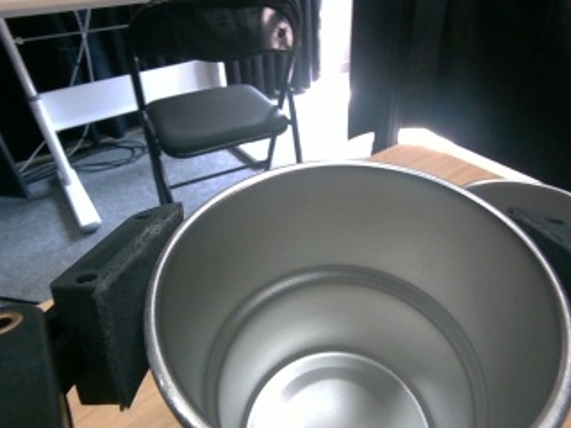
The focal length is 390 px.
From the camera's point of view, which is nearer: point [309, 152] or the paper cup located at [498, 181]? Can't see any paper cup.
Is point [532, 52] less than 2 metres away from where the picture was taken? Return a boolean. True
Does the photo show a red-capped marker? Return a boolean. False
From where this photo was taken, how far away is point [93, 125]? 1.89 metres.
